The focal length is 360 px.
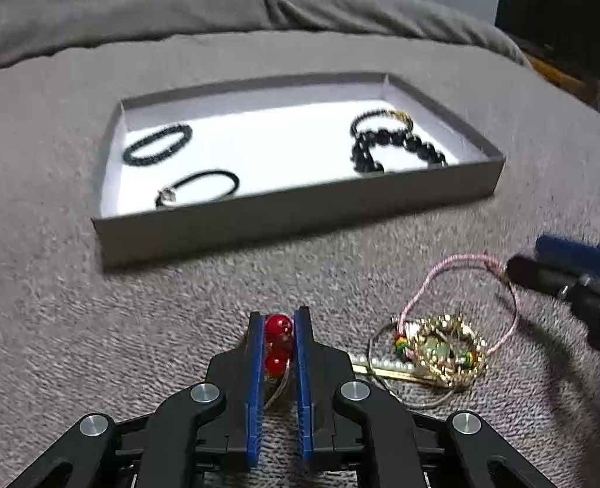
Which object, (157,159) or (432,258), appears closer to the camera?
(432,258)

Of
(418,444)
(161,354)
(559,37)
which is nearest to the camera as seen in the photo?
(418,444)

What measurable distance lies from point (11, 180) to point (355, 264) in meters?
0.29

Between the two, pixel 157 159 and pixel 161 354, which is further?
pixel 157 159

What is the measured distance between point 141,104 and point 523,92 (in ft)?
2.02

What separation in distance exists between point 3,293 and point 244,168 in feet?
0.64

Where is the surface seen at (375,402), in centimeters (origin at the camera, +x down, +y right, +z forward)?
(3.5, 1.7, 7.3)

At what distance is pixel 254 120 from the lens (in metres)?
0.33

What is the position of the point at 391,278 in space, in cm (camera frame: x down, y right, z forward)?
(1.9, 5.0, 19.4)

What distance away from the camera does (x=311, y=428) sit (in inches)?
2.72

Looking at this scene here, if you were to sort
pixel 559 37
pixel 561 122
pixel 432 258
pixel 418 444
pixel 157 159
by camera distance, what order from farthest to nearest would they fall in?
1. pixel 559 37
2. pixel 561 122
3. pixel 157 159
4. pixel 432 258
5. pixel 418 444

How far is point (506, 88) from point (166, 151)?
0.57 metres

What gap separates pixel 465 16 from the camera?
757 millimetres

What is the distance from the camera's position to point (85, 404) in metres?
0.12

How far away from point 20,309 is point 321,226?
7.32 inches

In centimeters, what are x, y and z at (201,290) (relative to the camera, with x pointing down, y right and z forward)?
(2.4, -5.0, 18.1)

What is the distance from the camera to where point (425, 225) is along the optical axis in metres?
0.23

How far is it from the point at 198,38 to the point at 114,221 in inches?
22.02

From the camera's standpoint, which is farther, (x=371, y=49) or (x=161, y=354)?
(x=371, y=49)

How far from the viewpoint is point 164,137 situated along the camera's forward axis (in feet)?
0.98

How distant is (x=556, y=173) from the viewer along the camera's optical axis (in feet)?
1.00

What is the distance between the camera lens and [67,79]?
423 millimetres

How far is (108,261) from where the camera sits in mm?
190
